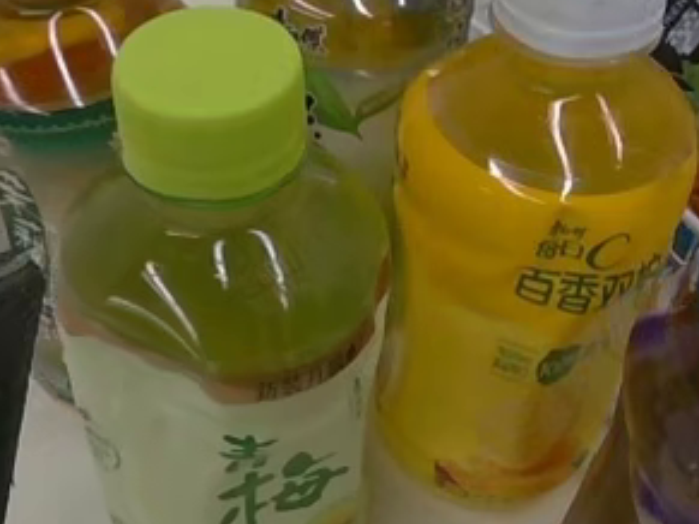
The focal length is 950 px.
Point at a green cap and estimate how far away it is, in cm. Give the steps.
Location: (205, 78)
Endpoints: (117, 110), (304, 98)
Size in pixels = √((304 - 117)² + (110 - 98)²) = 187 px
Actual size ≈ 2.8 cm
Distance from the camera = focal length · actual size / size in pixels = 950 · 2.8 / 187 = 14.2 cm
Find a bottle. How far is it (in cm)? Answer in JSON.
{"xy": [222, 277], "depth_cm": 15.4}
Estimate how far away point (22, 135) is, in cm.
20.3
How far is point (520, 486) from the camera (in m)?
0.245
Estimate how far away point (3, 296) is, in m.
0.089
